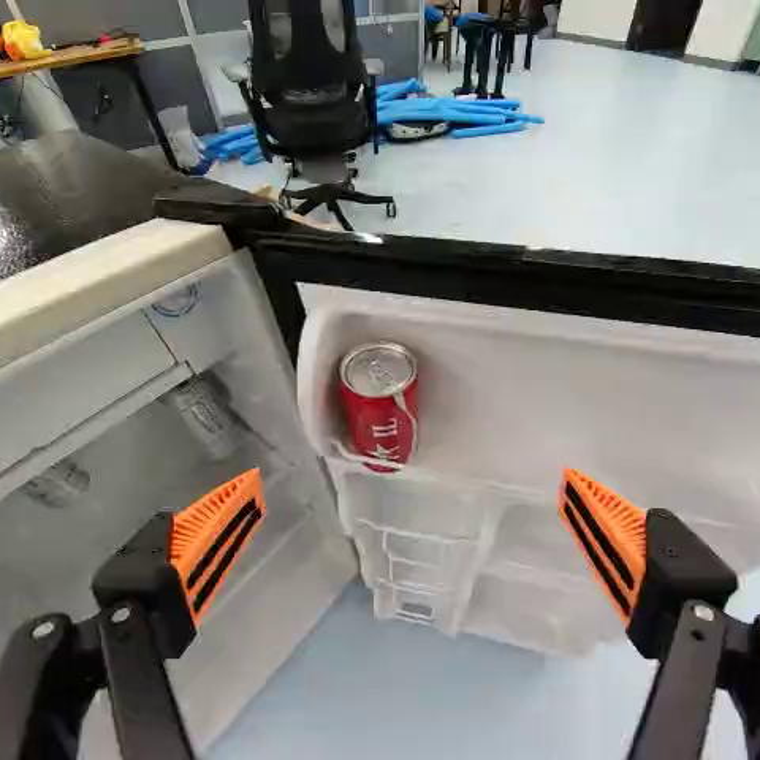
Looking at this picture, how long is the can? (Unit: cm)
10.1 cm
Tell me if the can would slide into a 10 cm opening without touching the sides. (Y/N)
Y
Which has the lower depth value, the shelf lip or the open fridge door?
the open fridge door
Report the point-to-point distance between the shelf lip and the fridge cabinet. (Unit: cm)
27.0 cm
